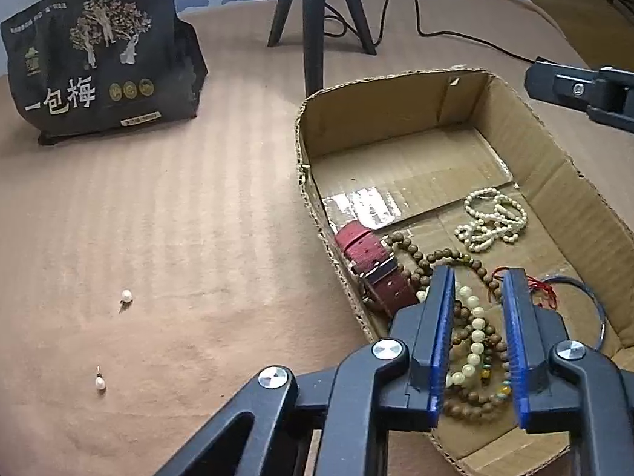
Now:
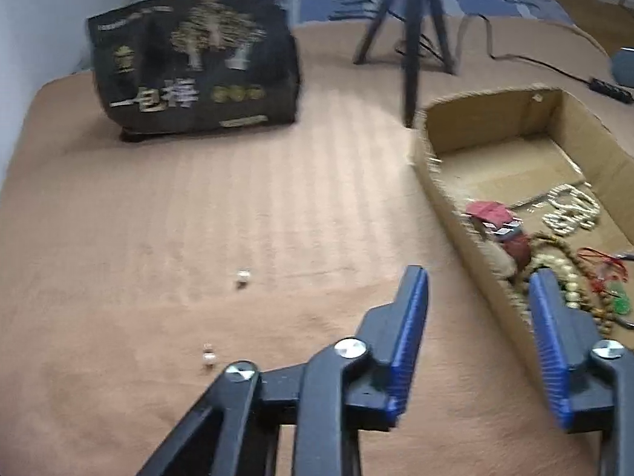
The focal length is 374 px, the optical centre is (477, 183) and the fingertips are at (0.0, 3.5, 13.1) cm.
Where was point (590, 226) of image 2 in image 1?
[514, 240]
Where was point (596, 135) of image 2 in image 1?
[526, 128]
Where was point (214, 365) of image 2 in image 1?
[103, 389]
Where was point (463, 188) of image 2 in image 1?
[356, 194]
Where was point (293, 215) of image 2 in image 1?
[175, 227]
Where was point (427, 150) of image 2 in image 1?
[299, 153]
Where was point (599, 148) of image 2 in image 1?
[529, 144]
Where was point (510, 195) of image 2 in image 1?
[416, 202]
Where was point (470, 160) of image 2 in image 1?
[371, 158]
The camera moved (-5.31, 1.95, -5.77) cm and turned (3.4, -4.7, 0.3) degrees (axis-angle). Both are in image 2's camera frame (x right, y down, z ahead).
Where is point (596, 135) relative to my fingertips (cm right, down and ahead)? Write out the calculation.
In image 1: (526, 128)
Lens distortion: too large to triangulate
Depth by eye ≈ 35.0 cm
Right of the camera ≈ 11.6 cm
Down from the camera ≈ -4.7 cm
Offset = (right, down, depth) - fingertips = (11.6, -4.7, 35.0) - (0.0, 3.5, 13.1) = (11.6, -8.2, 21.9) cm
Between the fingers? no
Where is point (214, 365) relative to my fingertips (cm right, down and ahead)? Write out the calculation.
In image 1: (103, 389)
Lens distortion: too large to triangulate
Depth by eye ≈ 18.7 cm
Right of the camera ≈ -18.2 cm
Down from the camera ≈ 12.5 cm
Offset = (right, down, depth) - fingertips = (-18.2, 12.5, 18.7) - (0.0, 3.5, 13.1) = (-18.2, 9.0, 5.6) cm
Between the fingers? no
